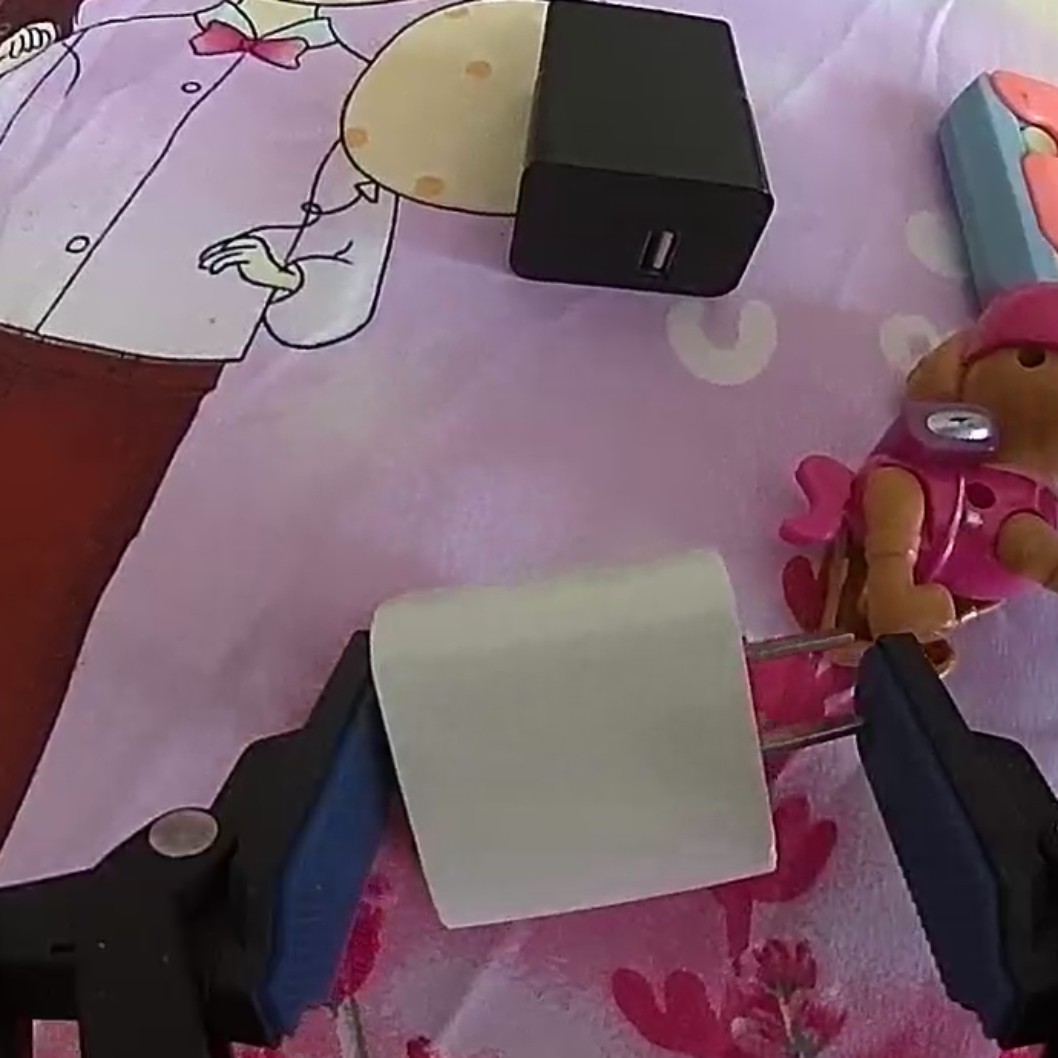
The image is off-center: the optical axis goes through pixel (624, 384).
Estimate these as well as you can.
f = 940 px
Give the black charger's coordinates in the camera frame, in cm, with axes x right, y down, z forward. (0.3, -3.7, 15.1)
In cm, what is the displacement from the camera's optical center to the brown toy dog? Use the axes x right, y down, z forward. (6.4, 0.1, 14.6)
